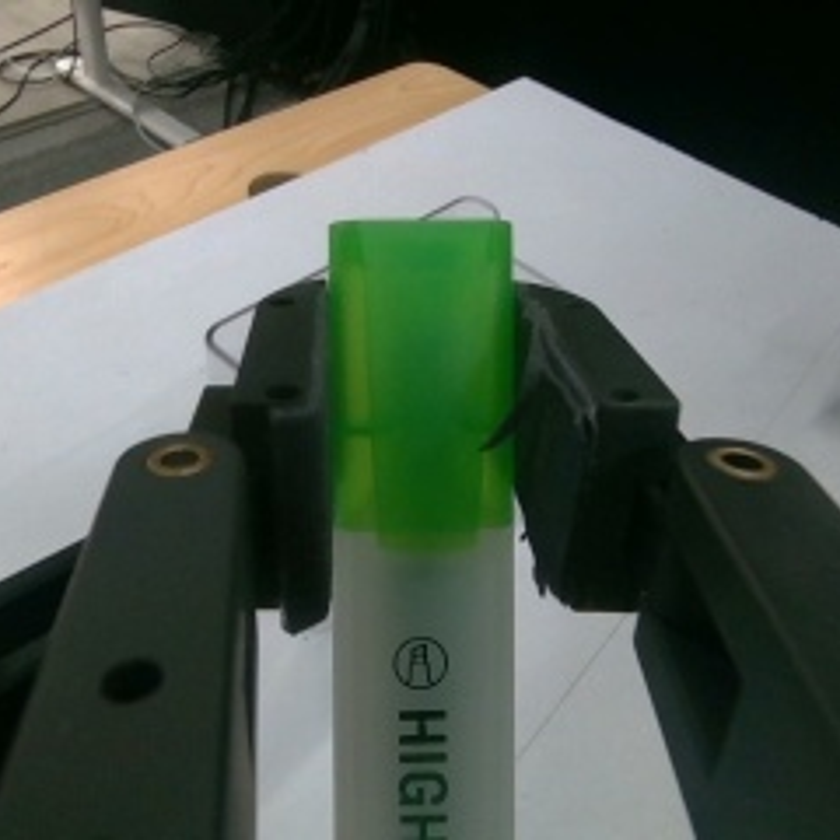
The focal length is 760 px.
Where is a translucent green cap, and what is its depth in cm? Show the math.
Location: (421, 271)
Opposite edges: (421, 222), (421, 547)
Apparent size = 547 - 222 = 325 px
Physical size ~ 4.4 cm
Distance = focal length * physical size / apparent size = 760 * 4.4 / 325 = 10.3 cm
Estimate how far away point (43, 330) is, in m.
0.358
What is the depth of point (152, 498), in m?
0.071
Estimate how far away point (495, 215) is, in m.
0.470
